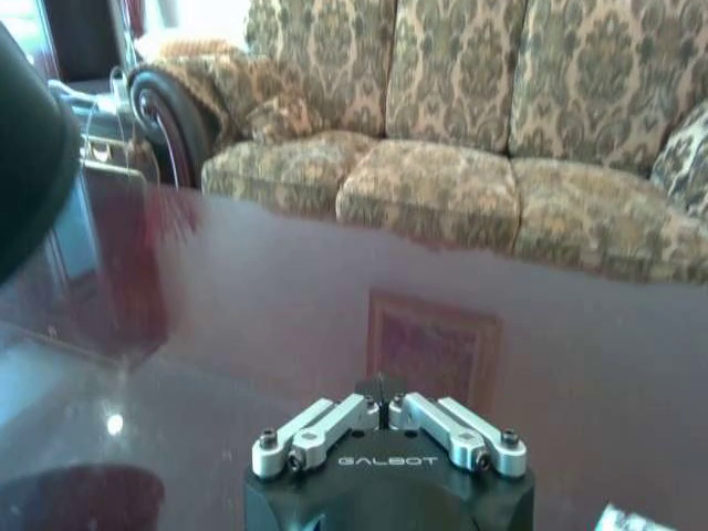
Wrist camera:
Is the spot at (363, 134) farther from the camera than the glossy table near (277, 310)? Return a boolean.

True

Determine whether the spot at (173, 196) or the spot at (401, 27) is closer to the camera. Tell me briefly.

The spot at (173, 196) is the nearer one.

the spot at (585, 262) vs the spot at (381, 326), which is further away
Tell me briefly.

The spot at (585, 262) is the more distant one.

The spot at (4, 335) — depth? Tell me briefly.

It's 468 mm away.

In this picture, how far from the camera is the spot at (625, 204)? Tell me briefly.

Somewhere near 1085 mm.

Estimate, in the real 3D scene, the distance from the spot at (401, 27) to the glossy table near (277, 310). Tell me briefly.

Roughly 1367 mm.

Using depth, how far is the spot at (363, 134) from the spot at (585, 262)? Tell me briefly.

Approximately 1024 mm.

